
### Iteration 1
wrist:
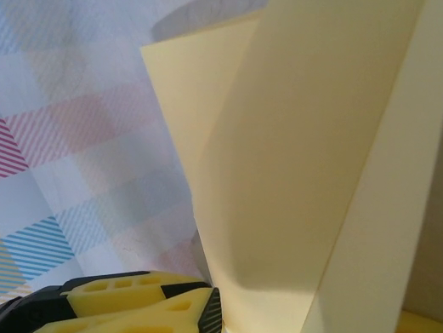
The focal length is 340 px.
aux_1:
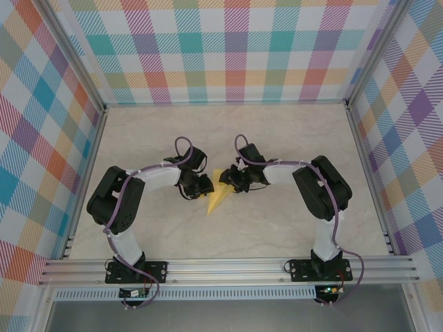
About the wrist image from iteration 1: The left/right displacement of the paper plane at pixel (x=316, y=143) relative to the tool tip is 0.009 m right.

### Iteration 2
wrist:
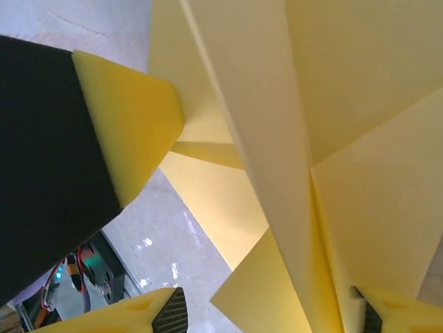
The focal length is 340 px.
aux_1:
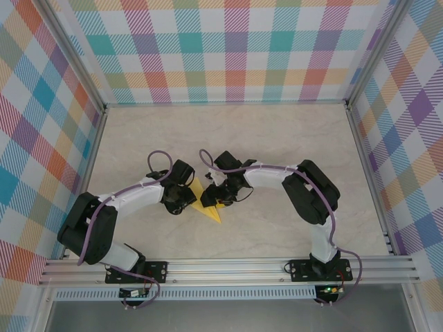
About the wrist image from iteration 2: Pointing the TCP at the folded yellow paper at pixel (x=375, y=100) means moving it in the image up.
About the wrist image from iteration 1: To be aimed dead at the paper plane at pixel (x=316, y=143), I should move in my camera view up.
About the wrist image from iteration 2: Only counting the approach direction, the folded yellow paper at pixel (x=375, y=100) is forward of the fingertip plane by 0.015 m.
